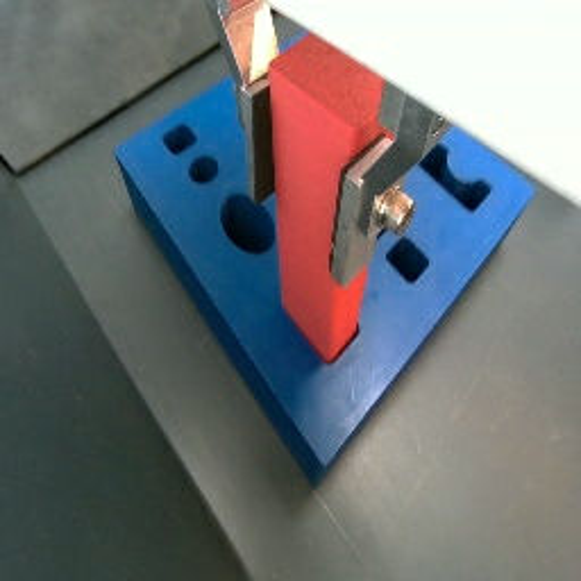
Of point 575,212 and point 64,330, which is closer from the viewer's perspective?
point 64,330

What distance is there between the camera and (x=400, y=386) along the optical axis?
25.2cm

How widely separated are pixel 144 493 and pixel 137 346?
10.6cm

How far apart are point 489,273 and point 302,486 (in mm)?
204

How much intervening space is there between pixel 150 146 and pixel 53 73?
0.466 ft

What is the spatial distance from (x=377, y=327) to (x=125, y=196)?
0.238m

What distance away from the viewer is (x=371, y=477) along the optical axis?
22.6cm

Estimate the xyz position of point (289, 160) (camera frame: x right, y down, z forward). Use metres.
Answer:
(0.002, -0.040, 0.144)

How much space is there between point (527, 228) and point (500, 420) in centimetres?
15.1

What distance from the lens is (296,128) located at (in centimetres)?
13.1

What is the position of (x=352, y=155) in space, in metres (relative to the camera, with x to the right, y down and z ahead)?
(0.023, -0.034, 0.117)

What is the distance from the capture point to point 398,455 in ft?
0.763

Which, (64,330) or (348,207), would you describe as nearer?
(348,207)

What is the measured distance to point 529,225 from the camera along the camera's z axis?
320 millimetres

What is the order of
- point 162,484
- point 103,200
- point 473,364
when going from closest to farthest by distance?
point 162,484
point 473,364
point 103,200

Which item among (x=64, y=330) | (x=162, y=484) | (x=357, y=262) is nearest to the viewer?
(x=357, y=262)

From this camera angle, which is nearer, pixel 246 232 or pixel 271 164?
pixel 271 164

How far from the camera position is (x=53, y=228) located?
0.985 ft

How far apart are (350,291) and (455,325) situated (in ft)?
0.457

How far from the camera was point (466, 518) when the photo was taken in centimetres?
21.8

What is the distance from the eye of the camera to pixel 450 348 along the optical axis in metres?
0.266

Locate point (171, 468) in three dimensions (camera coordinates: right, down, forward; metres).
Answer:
(-0.067, 0.079, 0.212)

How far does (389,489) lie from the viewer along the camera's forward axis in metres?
0.224
